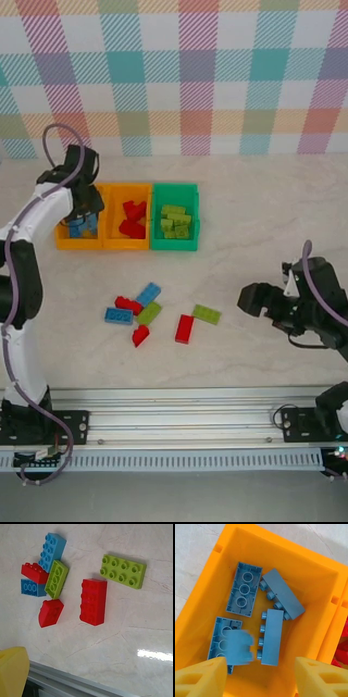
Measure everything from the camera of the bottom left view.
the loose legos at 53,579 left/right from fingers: left by 4 inches
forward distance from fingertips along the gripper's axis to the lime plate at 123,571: 7 inches
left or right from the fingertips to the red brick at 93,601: left
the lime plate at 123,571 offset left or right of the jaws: right by 1 inch
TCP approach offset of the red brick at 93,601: 7 inches
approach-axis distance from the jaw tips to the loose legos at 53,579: 10 inches
